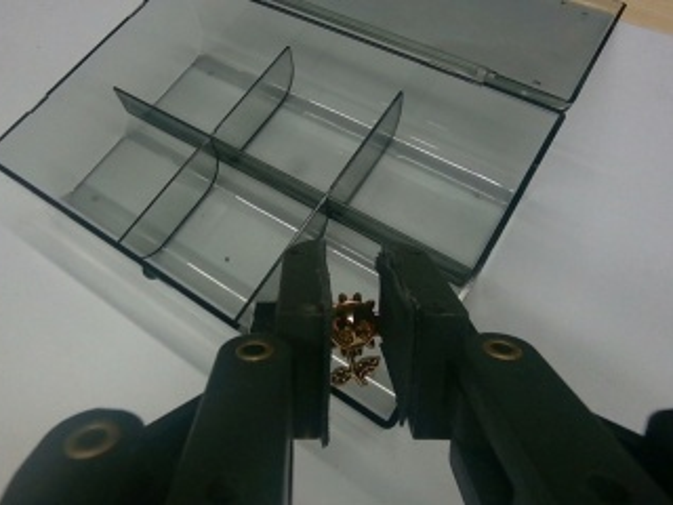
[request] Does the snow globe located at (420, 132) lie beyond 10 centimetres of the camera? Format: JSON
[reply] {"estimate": null}
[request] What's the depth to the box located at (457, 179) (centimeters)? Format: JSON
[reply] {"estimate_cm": 19.8}
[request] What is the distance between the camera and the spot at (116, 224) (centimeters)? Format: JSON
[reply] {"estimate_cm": 20.3}
